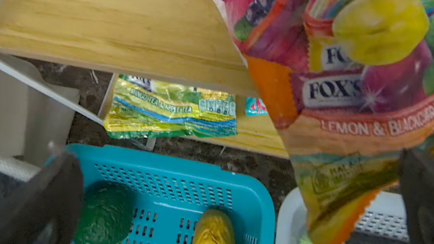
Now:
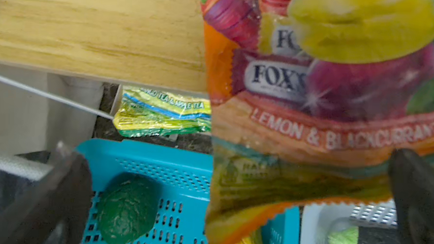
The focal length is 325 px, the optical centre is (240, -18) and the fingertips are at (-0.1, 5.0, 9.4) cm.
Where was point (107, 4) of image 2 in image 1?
[128, 5]
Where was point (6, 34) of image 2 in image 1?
[29, 28]
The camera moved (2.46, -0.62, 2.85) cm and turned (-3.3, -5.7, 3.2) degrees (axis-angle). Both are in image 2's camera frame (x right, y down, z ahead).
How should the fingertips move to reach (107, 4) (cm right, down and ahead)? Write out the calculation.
In image 1: (128, 5)
Lens distortion: small
With the camera's turn undone = (128, 5) rotated by (3.3, 5.7, -3.2) degrees = (164, -9)
Disparity in x = 164 - 107 = 57 px
Pixels from centre = 164 - 240 = -76 px
Depth = (focal length * move right - pixels from centre * move ahead) / disparity = (325 * 2.46 - (-76) * 2.85) / 57 = (799.5 - (-216.6)) / 57 = 1016.1 / 57 = 17.8 cm
Right of the camera = (x - centre x) * depth / focal length = (107 - 240) * 17.8 / 325 = -7.3 cm
Down from the camera = (y - centre y) * depth / focal length = (4 - (-18)) * 17.8 / 325 = 1.2 cm
Offset = (right, down, depth) - fingertips = (-7.3, 1.2, 17.8) - (-0.1, 5.0, 9.4) = (-7.2, -3.8, 8.4) cm
Between the fingers? no
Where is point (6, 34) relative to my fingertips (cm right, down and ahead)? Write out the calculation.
In image 1: (29, 28)
Lens distortion: small
With the camera's turn undone = (29, 28) rotated by (3.3, 5.7, -3.2) degrees = (76, 17)
Disparity in x = 76 - 6 = 70 px
Pixels from centre = 76 - 240 = -164 px
Depth = (focal length * move right - pixels from centre * move ahead) / disparity = (325 * 2.46 - (-164) * 2.85) / 70 = (799.5 - (-467.4)) / 70 = 1266.9 / 70 = 18.1 cm
Right of the camera ~ -13.1 cm
Down from the camera ~ 2.7 cm
Offset = (right, down, depth) - fingertips = (-13.1, 2.7, 18.1) - (-0.1, 5.0, 9.4) = (-13.0, -2.3, 8.7) cm
Between the fingers? no
